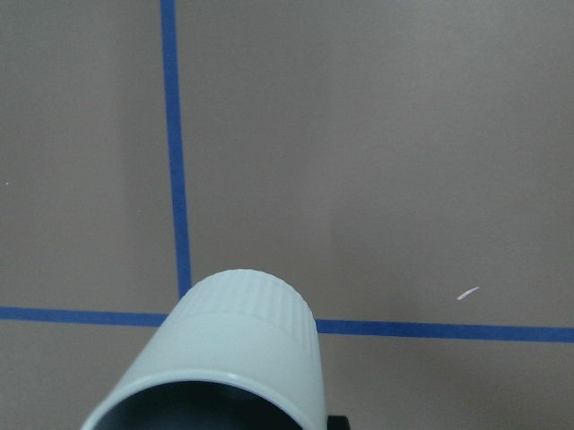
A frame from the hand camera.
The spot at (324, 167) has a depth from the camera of 270 millimetres.
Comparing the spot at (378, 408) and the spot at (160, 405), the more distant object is the spot at (378, 408).
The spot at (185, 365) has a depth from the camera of 116 millimetres.
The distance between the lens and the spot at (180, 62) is 274 millimetres.
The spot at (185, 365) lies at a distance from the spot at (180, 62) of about 217 millimetres.
